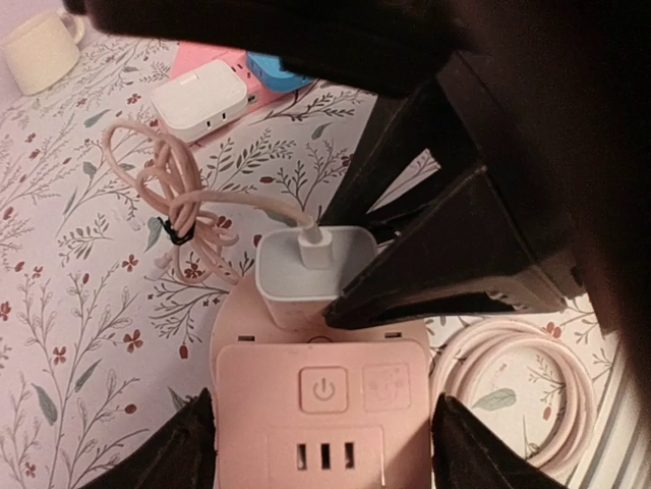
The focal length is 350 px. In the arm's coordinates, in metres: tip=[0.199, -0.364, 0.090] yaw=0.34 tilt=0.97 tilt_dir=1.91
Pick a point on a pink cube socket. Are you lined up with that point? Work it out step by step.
Pink cube socket: at (322, 409)
Going straight down, the gripper lands at: (323, 416)
Offset right in the image ≈ 0.000 m
Offset up in the image ≈ 0.002 m
Image right, in the arm's axes = (cos(yaw), sin(yaw)) = (cos(0.34), sin(0.34)) = (0.943, 0.333)
Image up, in the arm's axes = (-sin(yaw), cos(yaw)) = (-0.333, 0.943)
Move = offset right × image right + offset up × image up = 0.000 × (0.943, 0.333) + 0.002 × (-0.333, 0.943) = (-0.001, 0.002) m
Goal = tip + move = (0.199, -0.364) + (-0.001, 0.002) = (0.198, -0.362) m
Length of the move = √((-0.001)² + 0.002²) = 0.002 m
Lined up (within 0.02 m)? 0.002 < 0.02, so yes
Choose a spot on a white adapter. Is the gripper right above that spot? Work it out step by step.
White adapter: at (200, 97)
Going straight down, the gripper lands at: (323, 416)
Offset right in the image ≈ -0.087 m
Offset up in the image ≈ 0.197 m
Image right, in the arm's axes = (cos(yaw), sin(yaw)) = (cos(0.34), sin(0.34)) = (0.943, 0.333)
Image up, in the arm's axes = (-sin(yaw), cos(yaw)) = (-0.333, 0.943)
Move = offset right × image right + offset up × image up = -0.087 × (0.943, 0.333) + 0.197 × (-0.333, 0.943) = (-0.148, 0.157) m
Goal = tip + move = (0.199, -0.364) + (-0.148, 0.157) = (0.051, -0.207) m
Length of the move = √((-0.148)² + 0.157²) = 0.216 m
Lined up (within 0.02 m)? 0.216 ≥ 0.02, so no
